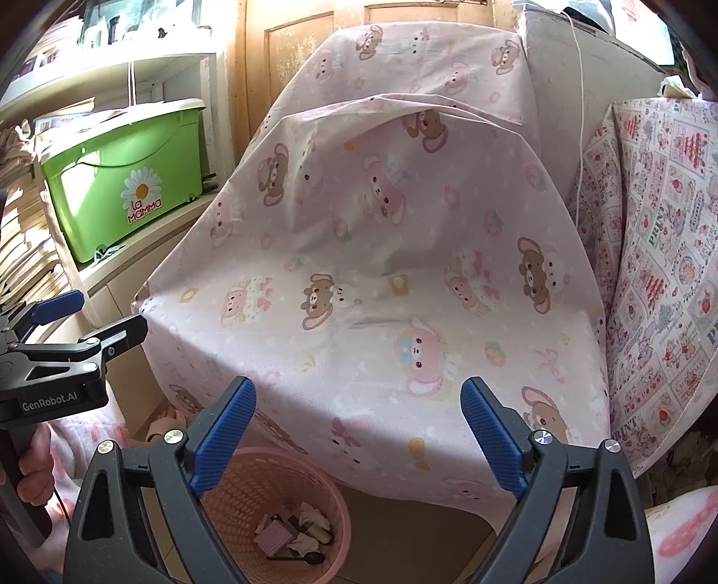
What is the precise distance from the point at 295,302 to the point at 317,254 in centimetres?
9.8

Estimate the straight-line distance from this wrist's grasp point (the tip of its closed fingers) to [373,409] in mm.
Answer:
76

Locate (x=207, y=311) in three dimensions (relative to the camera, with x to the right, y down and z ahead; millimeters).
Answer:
(-173, 11, 283)

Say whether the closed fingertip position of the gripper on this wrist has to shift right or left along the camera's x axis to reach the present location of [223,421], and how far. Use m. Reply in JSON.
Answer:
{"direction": "left", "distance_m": 0.045}

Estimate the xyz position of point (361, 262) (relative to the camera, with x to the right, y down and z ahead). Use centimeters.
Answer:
(0.3, -5.0, 34.4)

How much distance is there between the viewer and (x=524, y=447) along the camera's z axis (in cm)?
6.0

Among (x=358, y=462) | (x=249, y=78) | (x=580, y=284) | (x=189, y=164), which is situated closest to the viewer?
(x=358, y=462)

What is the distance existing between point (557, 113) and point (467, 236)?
320mm

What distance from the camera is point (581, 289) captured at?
0.265 metres

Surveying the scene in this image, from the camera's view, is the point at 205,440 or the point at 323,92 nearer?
the point at 205,440

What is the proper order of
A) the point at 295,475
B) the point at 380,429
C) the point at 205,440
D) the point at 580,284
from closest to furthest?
the point at 205,440, the point at 380,429, the point at 580,284, the point at 295,475

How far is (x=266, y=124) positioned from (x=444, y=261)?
0.399 metres

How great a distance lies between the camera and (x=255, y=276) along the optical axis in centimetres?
33.9

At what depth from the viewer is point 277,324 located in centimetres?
26.8

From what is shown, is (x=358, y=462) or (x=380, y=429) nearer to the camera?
(x=380, y=429)

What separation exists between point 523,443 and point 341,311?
22.4 cm

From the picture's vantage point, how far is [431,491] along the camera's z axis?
201mm

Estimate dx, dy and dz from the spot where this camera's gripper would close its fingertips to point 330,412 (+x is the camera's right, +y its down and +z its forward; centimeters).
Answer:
(-2.2, 4.4, 6.2)

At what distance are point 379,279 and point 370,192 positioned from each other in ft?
0.349

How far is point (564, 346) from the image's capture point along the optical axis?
23.2 centimetres

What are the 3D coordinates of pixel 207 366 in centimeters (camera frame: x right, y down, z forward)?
(-14.8, 6.3, 23.7)

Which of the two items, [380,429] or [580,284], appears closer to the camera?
[380,429]

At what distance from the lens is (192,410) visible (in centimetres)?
41.7

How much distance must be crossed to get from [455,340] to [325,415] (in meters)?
0.137

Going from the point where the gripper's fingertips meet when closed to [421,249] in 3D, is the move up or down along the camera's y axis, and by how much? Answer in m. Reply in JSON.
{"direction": "up", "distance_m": 0.100}

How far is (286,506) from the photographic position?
0.441 metres

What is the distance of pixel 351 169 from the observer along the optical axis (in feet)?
1.048
